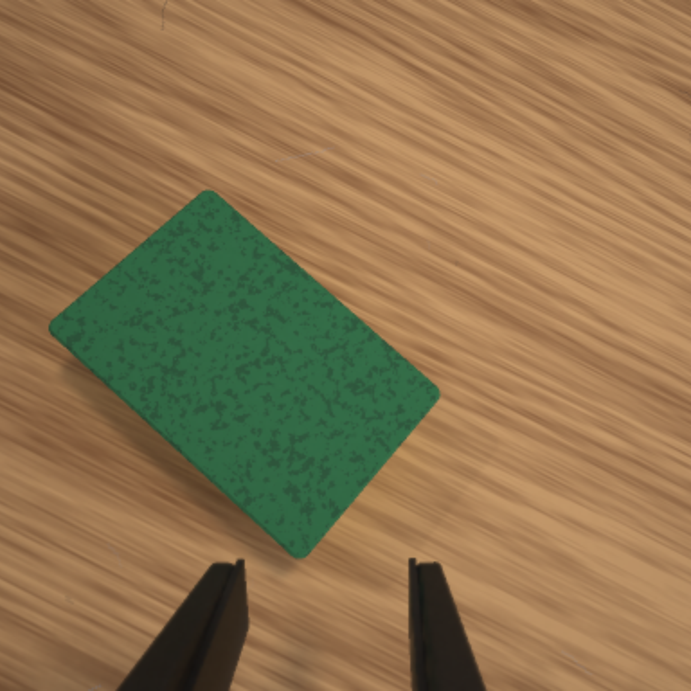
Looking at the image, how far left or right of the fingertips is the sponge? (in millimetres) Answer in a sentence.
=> The off-center distance of the sponge from the gripper centerline is 29mm left.
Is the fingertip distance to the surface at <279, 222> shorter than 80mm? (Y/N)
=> N
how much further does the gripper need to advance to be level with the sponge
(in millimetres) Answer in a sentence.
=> The fingertips would draw level with the sponge after a forward move of 75mm.
